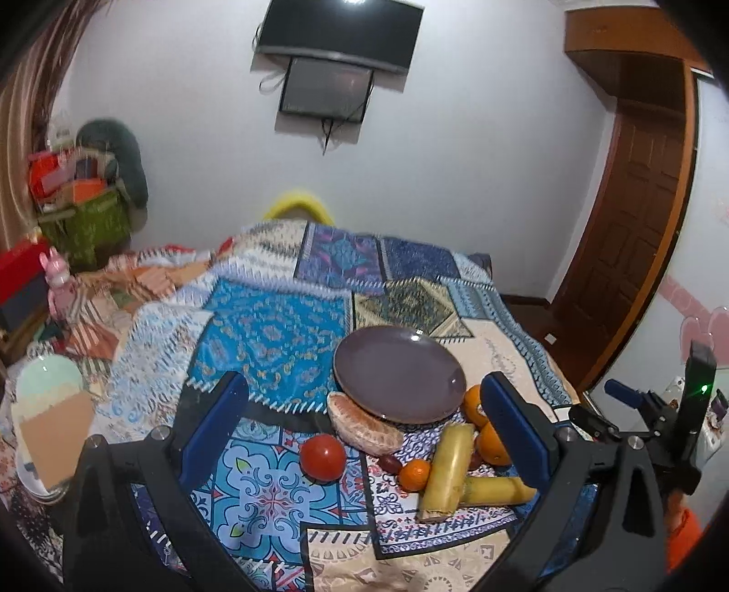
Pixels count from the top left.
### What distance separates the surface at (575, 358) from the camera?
61.8 in.

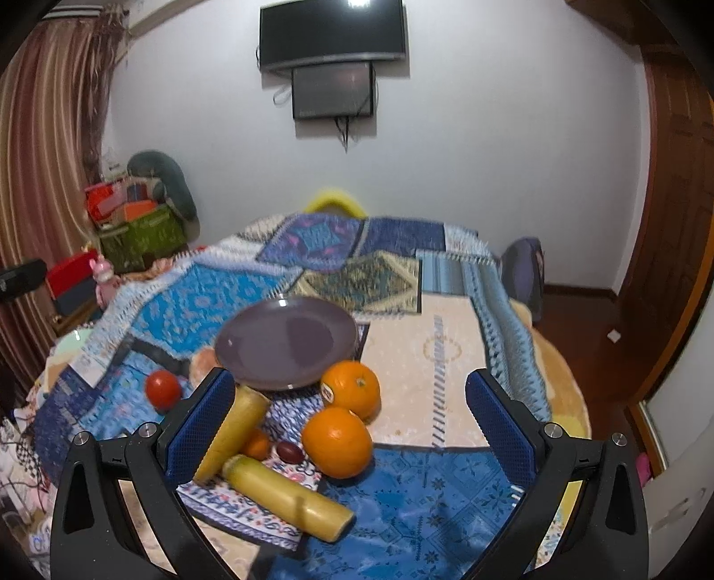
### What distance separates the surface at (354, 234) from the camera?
27.0 in.

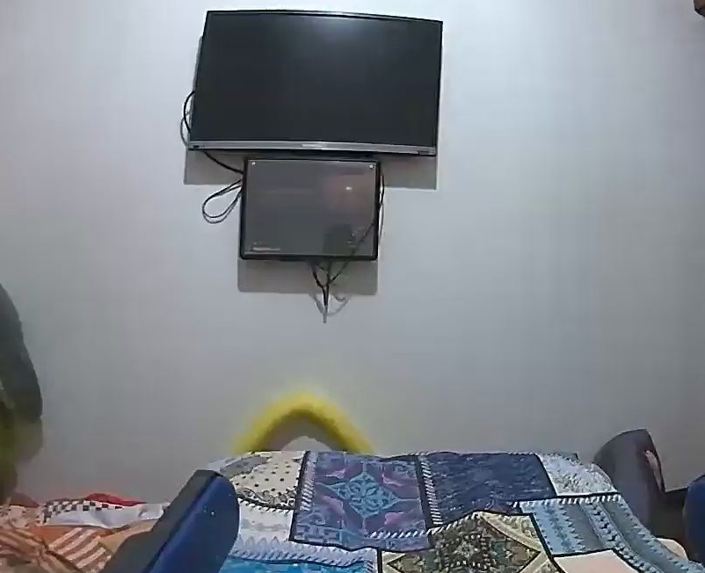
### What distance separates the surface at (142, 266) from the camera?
61.6 in.

